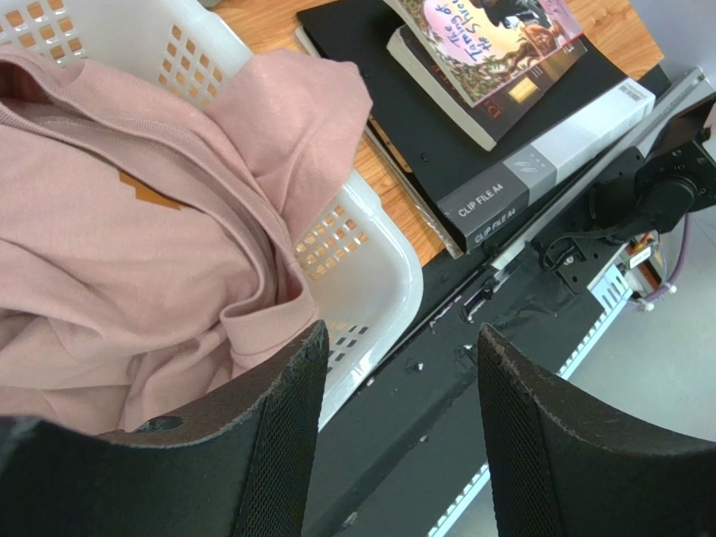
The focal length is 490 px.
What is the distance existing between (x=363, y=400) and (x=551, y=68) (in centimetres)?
36.9

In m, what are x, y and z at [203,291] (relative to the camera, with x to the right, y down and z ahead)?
(-0.079, 0.012, 0.259)

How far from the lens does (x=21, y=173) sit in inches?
8.71

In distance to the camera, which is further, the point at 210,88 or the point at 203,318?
the point at 210,88

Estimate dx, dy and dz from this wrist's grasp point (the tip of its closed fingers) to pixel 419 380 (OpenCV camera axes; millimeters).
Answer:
(36, 69, 235)

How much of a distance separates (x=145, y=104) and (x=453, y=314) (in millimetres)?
270

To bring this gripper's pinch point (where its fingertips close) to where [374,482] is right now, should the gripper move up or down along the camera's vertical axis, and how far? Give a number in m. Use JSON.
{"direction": "down", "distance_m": 0.136}

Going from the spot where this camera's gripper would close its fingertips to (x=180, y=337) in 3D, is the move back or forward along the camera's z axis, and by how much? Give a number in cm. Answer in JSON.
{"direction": "forward", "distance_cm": 10.2}

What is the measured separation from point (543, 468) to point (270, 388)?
0.05m

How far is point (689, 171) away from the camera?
1.187ft

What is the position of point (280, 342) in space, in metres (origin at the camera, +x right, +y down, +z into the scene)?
(-0.040, 0.040, 0.263)

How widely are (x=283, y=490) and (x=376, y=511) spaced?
288mm

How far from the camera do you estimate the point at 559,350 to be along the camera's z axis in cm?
43.4

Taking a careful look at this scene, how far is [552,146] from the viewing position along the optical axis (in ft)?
1.45

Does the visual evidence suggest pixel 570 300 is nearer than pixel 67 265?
No

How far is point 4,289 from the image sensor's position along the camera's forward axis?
208mm

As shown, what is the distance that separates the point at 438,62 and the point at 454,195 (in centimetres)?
12.1

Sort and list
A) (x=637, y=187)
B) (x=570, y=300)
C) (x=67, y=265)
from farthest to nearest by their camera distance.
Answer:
(x=570, y=300), (x=637, y=187), (x=67, y=265)

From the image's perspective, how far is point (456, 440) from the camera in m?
0.38

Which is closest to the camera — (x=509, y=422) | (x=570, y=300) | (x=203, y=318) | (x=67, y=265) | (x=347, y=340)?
(x=509, y=422)

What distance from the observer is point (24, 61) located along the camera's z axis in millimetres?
225

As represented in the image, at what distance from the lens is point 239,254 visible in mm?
262

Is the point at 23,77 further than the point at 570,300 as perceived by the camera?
No

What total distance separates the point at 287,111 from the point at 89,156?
0.318 ft

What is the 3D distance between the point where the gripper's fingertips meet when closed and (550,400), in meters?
0.07

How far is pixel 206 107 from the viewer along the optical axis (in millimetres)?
291

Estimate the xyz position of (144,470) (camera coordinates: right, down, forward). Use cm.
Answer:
(-2.0, 1.9, 4.8)
